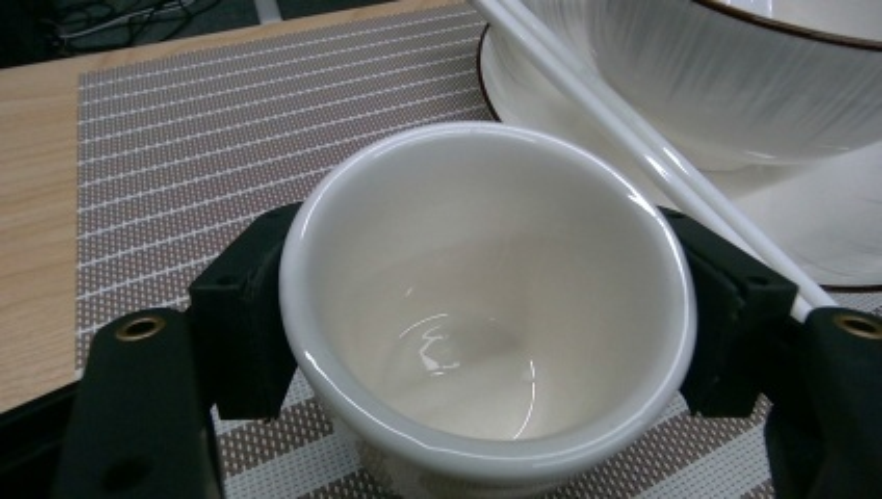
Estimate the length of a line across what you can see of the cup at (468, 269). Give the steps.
Physical size ≈ 6.8 cm
Opposite edges: (392, 135), (583, 469)
Size in pixels = sqrt((583 - 392)^2 + (469 - 135)^2) = 385 px
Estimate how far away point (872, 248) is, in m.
0.145
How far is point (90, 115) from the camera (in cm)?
18.9
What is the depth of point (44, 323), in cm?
13.5
